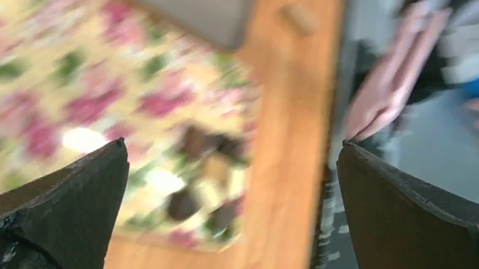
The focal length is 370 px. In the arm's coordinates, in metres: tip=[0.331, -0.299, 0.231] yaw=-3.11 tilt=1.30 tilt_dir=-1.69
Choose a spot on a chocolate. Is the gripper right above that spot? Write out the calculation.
Chocolate: at (183, 205)
Where the gripper would land: (113, 200)
Offset right in the image ≈ 0.066 m
Offset up in the image ≈ 0.000 m
Image right, in the arm's axes = (cos(yaw), sin(yaw)) = (cos(-3.11), sin(-3.11)) = (-1.000, -0.032)
Image up, in the arm's axes = (-sin(yaw), cos(yaw)) = (0.032, -1.000)
Move = offset right × image right + offset up × image up = 0.066 × (-1.000, -0.032) + 0.000 × (0.032, -1.000) = (-0.066, -0.002) m
Goal = tip + move = (0.331, -0.299) + (-0.066, -0.002) = (0.265, -0.301) m
Length of the move = √((-0.066)² + (-0.002)²) = 0.066 m
Lined up (within 0.02 m)? 0.066 ≥ 0.02, so no
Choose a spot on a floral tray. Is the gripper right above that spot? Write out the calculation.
Floral tray: at (64, 74)
Where the gripper would land: (113, 200)
Offset right in the image ≈ -0.059 m
Offset up in the image ≈ 0.108 m
Image right, in the arm's axes = (cos(yaw), sin(yaw)) = (cos(-3.11), sin(-3.11)) = (-1.000, -0.032)
Image up, in the arm's axes = (-sin(yaw), cos(yaw)) = (0.032, -1.000)
Move = offset right × image right + offset up × image up = -0.059 × (-1.000, -0.032) + 0.108 × (0.032, -1.000) = (0.062, -0.106) m
Goal = tip + move = (0.331, -0.299) + (0.062, -0.106) = (0.393, -0.405) m
Length of the move = √(0.062² + (-0.106)²) = 0.123 m
Lined up (within 0.02 m)? 0.123 ≥ 0.02, so no
